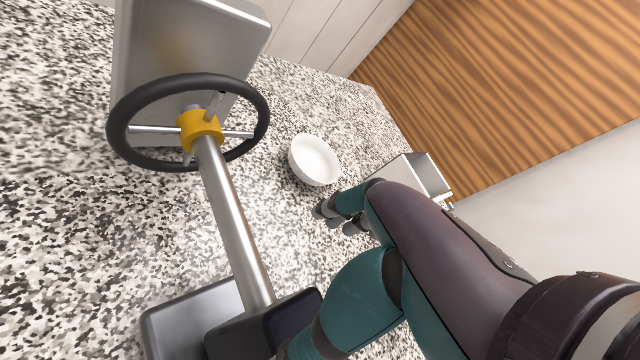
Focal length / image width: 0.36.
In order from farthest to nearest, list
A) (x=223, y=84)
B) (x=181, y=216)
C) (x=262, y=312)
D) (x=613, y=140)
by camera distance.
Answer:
(x=613, y=140), (x=181, y=216), (x=223, y=84), (x=262, y=312)

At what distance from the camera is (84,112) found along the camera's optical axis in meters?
0.363

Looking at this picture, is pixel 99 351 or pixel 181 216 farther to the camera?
pixel 181 216

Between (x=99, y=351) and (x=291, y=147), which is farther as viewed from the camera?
(x=291, y=147)

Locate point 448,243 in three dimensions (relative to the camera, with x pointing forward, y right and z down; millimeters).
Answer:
(83, 43, 21)

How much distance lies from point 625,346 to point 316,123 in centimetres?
70.6

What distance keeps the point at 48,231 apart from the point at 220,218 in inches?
8.17

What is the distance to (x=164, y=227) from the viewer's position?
1.149 feet

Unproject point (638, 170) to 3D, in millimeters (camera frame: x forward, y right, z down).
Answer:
(1278, 1647, -49)

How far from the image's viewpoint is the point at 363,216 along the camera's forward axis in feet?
0.688

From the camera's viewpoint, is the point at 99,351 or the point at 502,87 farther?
the point at 502,87

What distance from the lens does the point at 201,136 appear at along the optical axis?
280 millimetres

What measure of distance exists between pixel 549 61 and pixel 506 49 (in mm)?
226

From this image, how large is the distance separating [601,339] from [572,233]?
6.748 feet

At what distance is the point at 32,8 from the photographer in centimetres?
39.4

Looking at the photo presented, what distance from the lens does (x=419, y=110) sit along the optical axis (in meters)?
1.840

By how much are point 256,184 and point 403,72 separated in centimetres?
180.7

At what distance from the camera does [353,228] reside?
22.0 cm

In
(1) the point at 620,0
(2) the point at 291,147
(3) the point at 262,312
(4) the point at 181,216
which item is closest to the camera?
(3) the point at 262,312

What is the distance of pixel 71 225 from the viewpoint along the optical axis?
0.961ft

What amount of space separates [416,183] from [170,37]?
54.8cm

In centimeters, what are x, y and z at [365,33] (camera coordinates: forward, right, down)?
(186.2, 34.3, -110.4)

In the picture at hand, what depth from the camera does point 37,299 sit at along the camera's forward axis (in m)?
0.250
